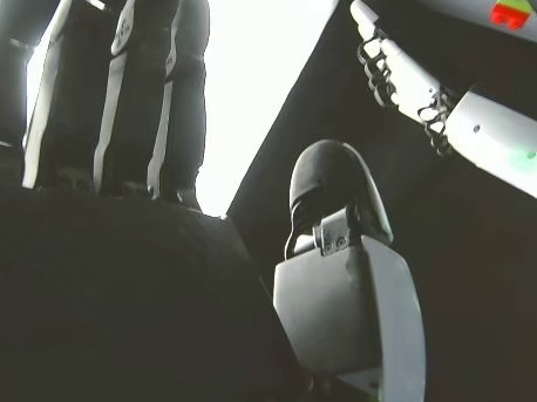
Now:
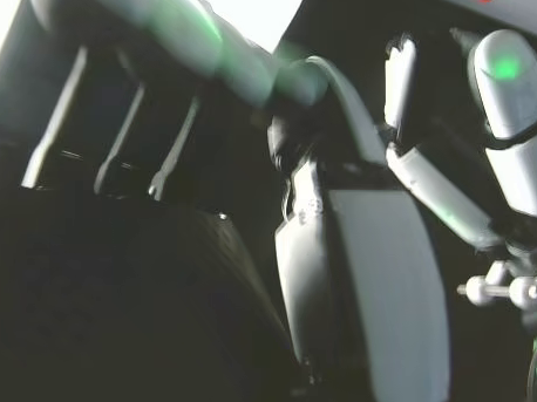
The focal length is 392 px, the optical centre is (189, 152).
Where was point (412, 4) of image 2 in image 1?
[445, 31]
